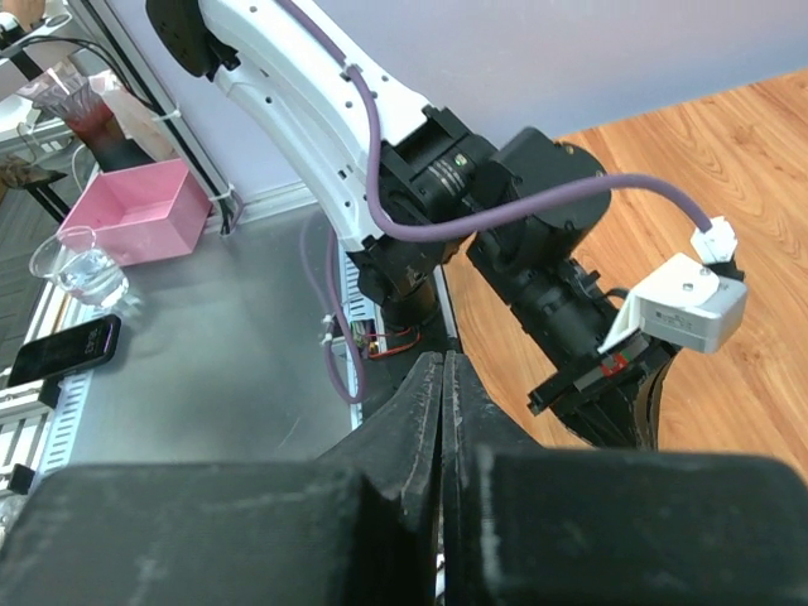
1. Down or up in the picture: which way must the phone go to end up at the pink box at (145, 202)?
up
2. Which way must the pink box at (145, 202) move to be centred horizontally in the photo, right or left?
right
